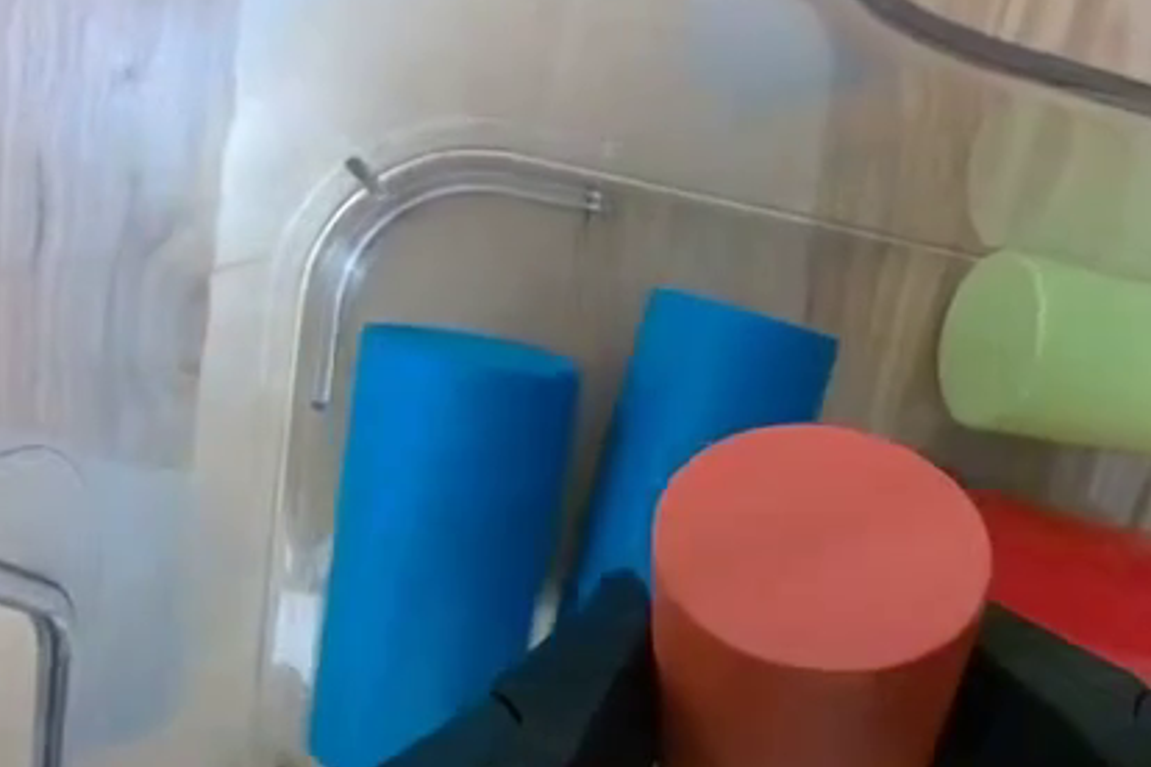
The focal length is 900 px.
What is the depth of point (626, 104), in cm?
13.5
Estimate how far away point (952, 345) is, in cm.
14.9
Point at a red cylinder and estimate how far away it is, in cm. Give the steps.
Location: (821, 554)
Edge pixels: (663, 690), (952, 690)
Apparent span = 952 - 663 = 289 px
True span ~ 2.6 cm
Distance = focal length * true span / apparent span = 900 * 2.6 / 289 = 8.1 cm
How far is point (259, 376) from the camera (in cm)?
13.0
